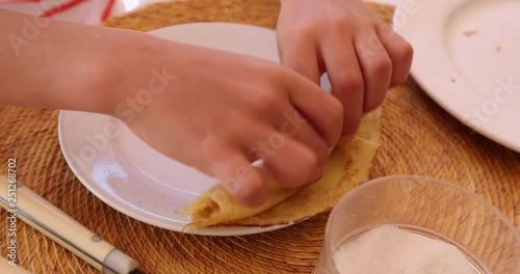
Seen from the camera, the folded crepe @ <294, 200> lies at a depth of 65.9 cm.
